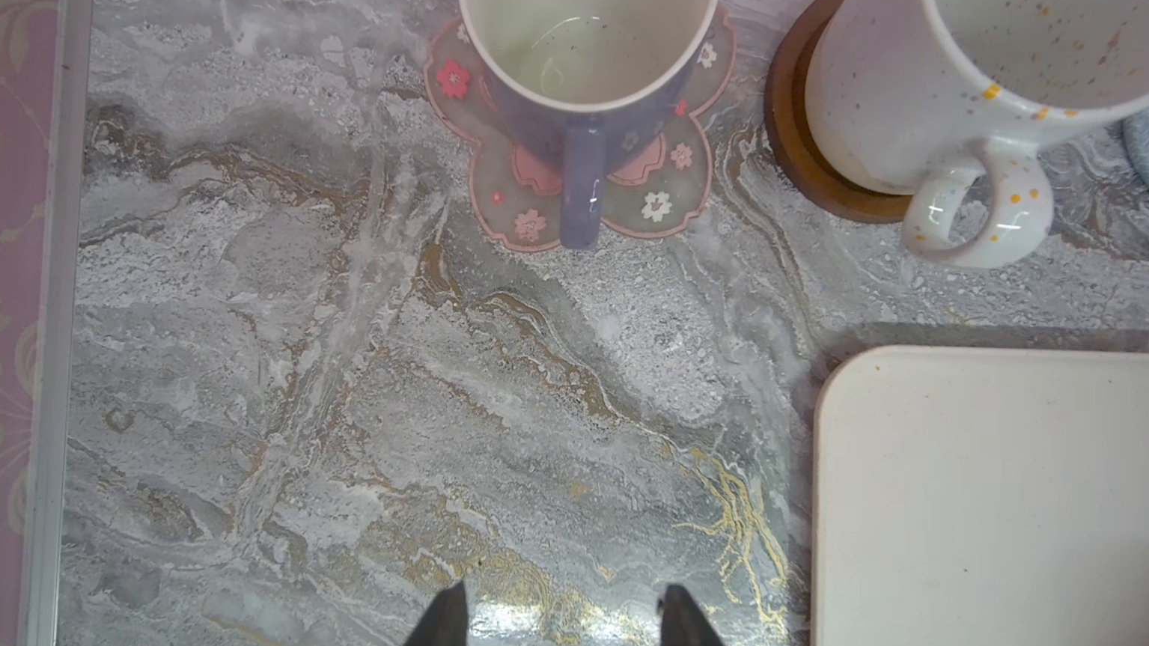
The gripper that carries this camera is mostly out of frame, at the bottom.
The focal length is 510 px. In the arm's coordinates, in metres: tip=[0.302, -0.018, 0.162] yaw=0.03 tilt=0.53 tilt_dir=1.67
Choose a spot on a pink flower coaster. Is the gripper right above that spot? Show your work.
Pink flower coaster: pixel (659, 204)
Where the gripper would land: (571, 457)
Gap right in the picture ≈ 0.043 m
Gap up in the picture ≈ 0.116 m
Picture right, in the arm's axes = (cos(yaw), sin(yaw)) = (cos(0.03), sin(0.03)) = (1.000, 0.030)
Picture up, in the arm's axes = (-sin(yaw), cos(yaw)) = (-0.030, 1.000)
Move = gap right × picture right + gap up × picture up = 0.043 × (1.000, 0.030) + 0.116 × (-0.030, 1.000) = (0.040, 0.117) m
Goal = tip + move = (0.302, -0.018) + (0.040, 0.117) = (0.342, 0.099) m
Length of the move = √(0.040² + 0.117²) = 0.124 m
Lined up (within 0.02 m)? 0.124 ≥ 0.02, so no
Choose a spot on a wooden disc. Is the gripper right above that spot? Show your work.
Wooden disc: pixel (795, 118)
Where the gripper would land: (571, 457)
Gap right in the picture ≈ 0.108 m
Gap up in the picture ≈ 0.151 m
Picture right, in the arm's axes = (cos(yaw), sin(yaw)) = (cos(0.03), sin(0.03)) = (1.000, 0.030)
Picture up, in the arm's axes = (-sin(yaw), cos(yaw)) = (-0.030, 1.000)
Move = gap right × picture right + gap up × picture up = 0.108 × (1.000, 0.030) + 0.151 × (-0.030, 1.000) = (0.103, 0.154) m
Goal = tip + move = (0.302, -0.018) + (0.103, 0.154) = (0.405, 0.136) m
Length of the move = √(0.103² + 0.154²) = 0.185 m
Lined up (within 0.02 m)? 0.185 ≥ 0.02, so no
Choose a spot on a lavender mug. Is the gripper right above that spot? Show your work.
Lavender mug: pixel (587, 0)
Where the gripper would land: (571, 457)
Gap right in the picture ≈ 0.009 m
Gap up in the picture ≈ 0.205 m
Picture right, in the arm's axes = (cos(yaw), sin(yaw)) = (cos(0.03), sin(0.03)) = (1.000, 0.030)
Picture up, in the arm's axes = (-sin(yaw), cos(yaw)) = (-0.030, 1.000)
Move = gap right × picture right + gap up × picture up = 0.009 × (1.000, 0.030) + 0.205 × (-0.030, 1.000) = (0.003, 0.205) m
Goal = tip + move = (0.302, -0.018) + (0.003, 0.205) = (0.305, 0.187) m
Length of the move = √(0.003² + 0.205²) = 0.205 m
Lined up (within 0.02 m)? 0.205 ≥ 0.02, so no
